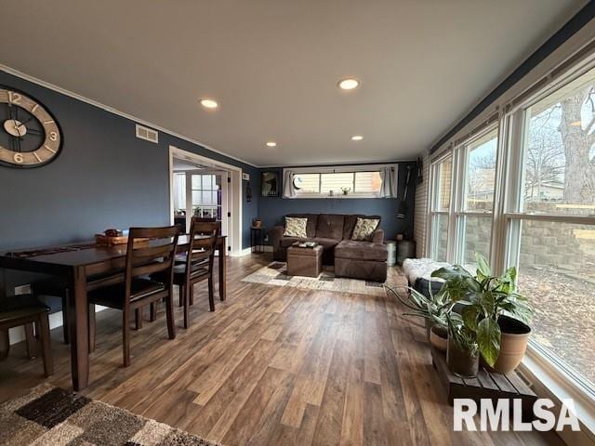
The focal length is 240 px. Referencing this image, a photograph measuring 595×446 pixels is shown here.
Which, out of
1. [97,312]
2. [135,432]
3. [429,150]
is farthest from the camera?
[429,150]

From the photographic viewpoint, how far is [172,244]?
1895 mm

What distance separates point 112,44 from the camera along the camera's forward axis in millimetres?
1570

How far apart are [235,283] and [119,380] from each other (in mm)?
2006

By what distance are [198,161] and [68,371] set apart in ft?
10.9

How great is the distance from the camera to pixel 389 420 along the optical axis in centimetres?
127

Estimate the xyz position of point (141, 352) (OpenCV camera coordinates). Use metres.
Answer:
(-1.20, 1.00, 1.83)

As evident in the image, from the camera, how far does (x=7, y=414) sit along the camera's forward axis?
1241 mm

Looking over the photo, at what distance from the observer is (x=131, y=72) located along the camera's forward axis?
6.23 feet

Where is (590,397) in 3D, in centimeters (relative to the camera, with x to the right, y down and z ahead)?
(142, 84, 114)

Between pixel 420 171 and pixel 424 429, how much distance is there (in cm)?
434

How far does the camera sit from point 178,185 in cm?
665

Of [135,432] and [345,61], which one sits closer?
[135,432]

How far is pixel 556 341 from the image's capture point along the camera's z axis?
1.46m

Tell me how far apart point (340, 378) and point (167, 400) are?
107 cm

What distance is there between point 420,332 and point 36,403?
2763mm

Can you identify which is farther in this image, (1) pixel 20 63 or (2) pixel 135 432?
(1) pixel 20 63

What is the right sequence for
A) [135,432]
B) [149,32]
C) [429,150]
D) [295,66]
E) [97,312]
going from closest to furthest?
[135,432] < [149,32] < [295,66] < [97,312] < [429,150]

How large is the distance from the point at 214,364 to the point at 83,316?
876mm

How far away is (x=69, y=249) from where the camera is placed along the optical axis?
1.89 meters

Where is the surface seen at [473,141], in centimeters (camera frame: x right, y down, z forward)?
(194, -90, 260)

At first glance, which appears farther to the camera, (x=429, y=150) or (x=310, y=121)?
(x=429, y=150)

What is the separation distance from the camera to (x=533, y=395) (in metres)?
1.27
